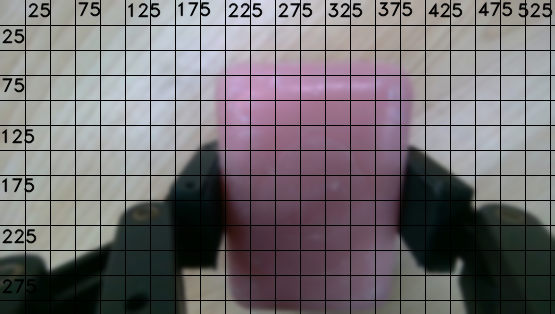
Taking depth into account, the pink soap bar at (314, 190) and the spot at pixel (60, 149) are 0.117 m apart.
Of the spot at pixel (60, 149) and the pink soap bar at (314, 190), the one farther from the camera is the spot at pixel (60, 149).
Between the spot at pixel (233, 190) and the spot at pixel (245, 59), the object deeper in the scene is the spot at pixel (245, 59).
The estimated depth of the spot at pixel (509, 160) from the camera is 0.124 m.
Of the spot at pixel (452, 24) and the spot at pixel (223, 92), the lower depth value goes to the spot at pixel (223, 92).
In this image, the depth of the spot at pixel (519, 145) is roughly 0.123 m.
